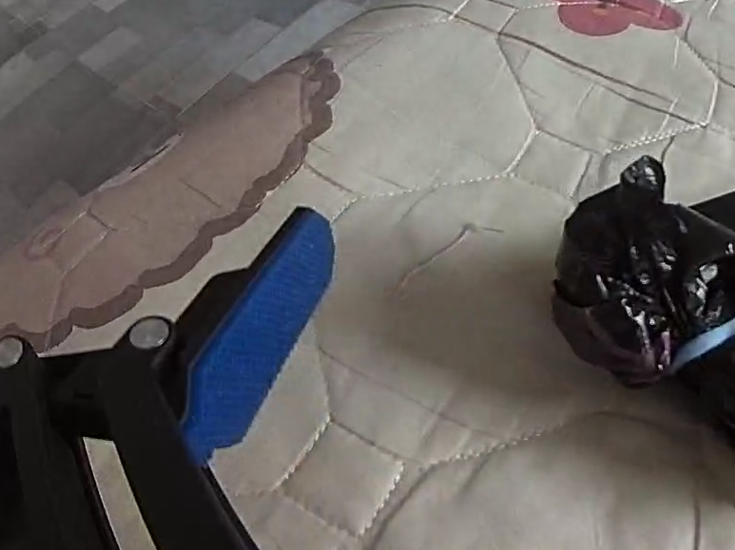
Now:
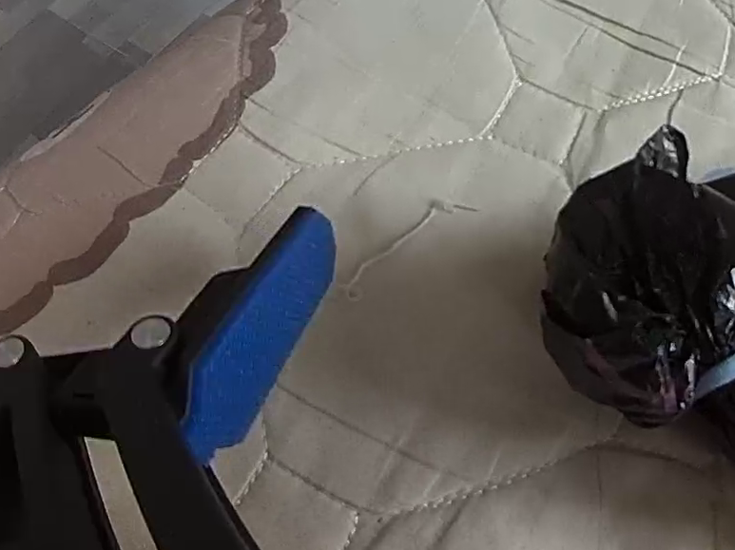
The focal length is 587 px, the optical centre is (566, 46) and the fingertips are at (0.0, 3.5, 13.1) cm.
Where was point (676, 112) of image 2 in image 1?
[668, 154]
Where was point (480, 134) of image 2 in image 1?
[504, 172]
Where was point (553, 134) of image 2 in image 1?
[565, 172]
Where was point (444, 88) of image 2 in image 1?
[474, 135]
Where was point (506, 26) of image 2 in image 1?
[524, 84]
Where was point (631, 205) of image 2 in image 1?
[618, 213]
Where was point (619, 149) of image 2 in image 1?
[614, 178]
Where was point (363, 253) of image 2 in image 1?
[410, 263]
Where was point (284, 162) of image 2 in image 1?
[344, 193]
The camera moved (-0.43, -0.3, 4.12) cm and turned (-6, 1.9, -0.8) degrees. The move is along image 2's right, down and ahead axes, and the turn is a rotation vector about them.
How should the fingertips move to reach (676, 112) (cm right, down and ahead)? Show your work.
Match in image 1: (668, 154)
Lens distortion: small
Corrected for the turn = (668, 154) rotated by (6, -1.9, 0.8) degrees = (646, 92)
Parallax in x = 646 − 676 = -30 px
Pixels from centre = 646 − 566 = 80 px
Depth = (focal length × move right − pixels from centre × move ahead) / parallax = (587 × (-0.43) − 80 × 4.12) / (-30) = (-252.41 − 329.6) / (-30) = -582.01 / (-30) = 19.4 cm
Right of the camera = (x − centre x) × depth / focal length = (676 − 566) × 19.4 / 587 = 3.6 cm
Down from the camera = (y − centre y) × depth / focal length = (112 − 46) × 19.4 / 587 = 2.2 cm
Offset = (right, down, depth) − fingertips = (3.6, 2.2, 19.4) − (0.0, 3.5, 13.1) = (3.6, -1.3, 6.3) cm
Is that point where the fingertips would close? no
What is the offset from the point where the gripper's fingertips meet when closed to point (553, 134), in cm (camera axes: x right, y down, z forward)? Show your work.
Match in image 1: (565, 172)
Lens distortion: small
Corrected for the turn = (565, 172) rotated by (6, -1.9, 0.8) degrees = (544, 109)
Parallax in y = 109 − 134 = -25 px
Pixels from centre = 109 − 46 = 63 px
Depth = (focal length × move down − pixels from centre × move ahead) / parallax = (587 × (-0.3) − 63 × 4.12) / (-25) = (-176.1 − 259.56) / (-25) = -435.66 / (-25) = 17.4 cm
Right of the camera = (x − centre x) × depth / focal length = (553 − 566) × 17.4 / 587 = -0.4 cm
Down from the camera = (y − centre y) × depth / focal length = (134 − 46) × 17.4 / 587 = 2.6 cm
Offset = (right, down, depth) − fingertips = (-0.4, 2.6, 17.4) − (0.0, 3.5, 13.1) = (-0.4, -0.9, 4.3) cm
Is that point where the fingertips would close? no
